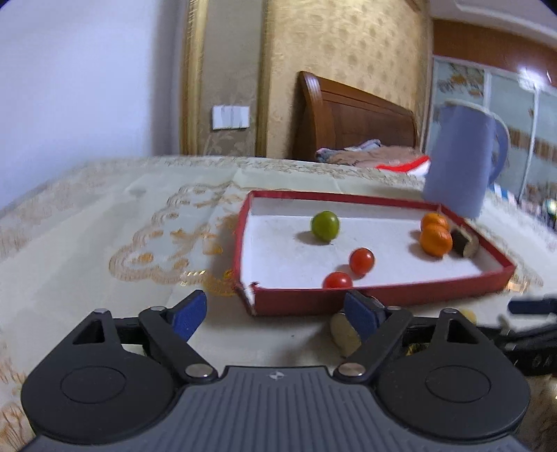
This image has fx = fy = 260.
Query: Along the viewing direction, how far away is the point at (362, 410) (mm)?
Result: 45
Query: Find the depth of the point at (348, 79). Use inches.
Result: 56
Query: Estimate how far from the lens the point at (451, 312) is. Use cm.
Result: 8
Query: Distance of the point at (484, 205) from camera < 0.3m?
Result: nope
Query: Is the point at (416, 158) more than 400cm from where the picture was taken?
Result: nope
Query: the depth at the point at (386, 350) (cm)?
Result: 7
